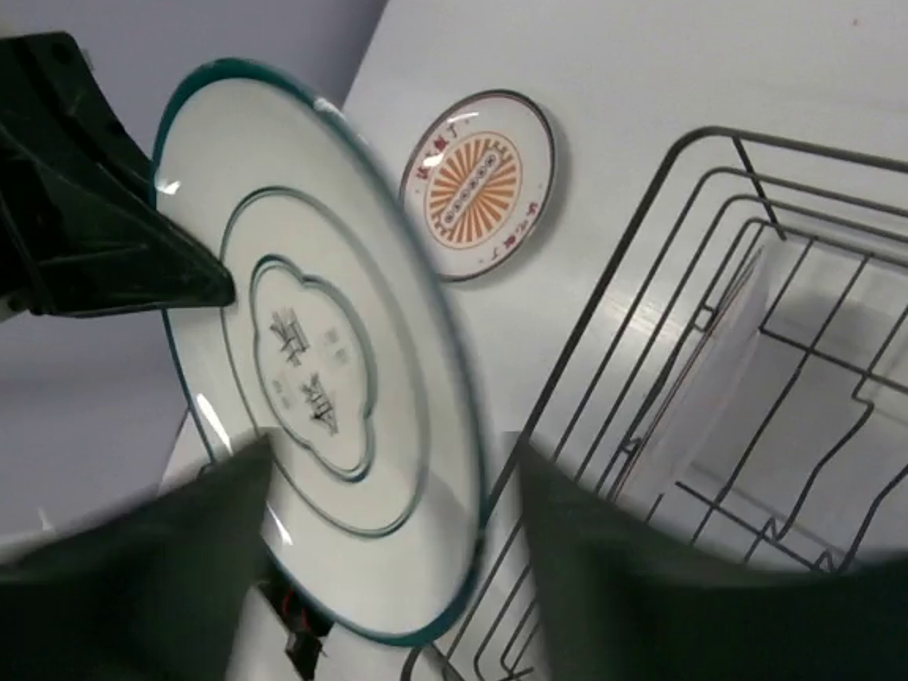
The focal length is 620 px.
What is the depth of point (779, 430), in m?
0.372
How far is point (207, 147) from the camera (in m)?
0.200
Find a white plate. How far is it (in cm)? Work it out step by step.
Location: (698, 395)
Edges: (639, 500), (768, 274)
Apparent span = √((768 − 639)² + (500 − 274)²) = 260 px
Actual span ≈ 17.1 cm
Depth = focal length × actual span ÷ apparent span = 620 × 17.1 ÷ 260 = 40.8 cm
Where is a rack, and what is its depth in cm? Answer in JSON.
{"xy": [793, 482], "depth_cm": 36.3}
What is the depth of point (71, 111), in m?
0.238
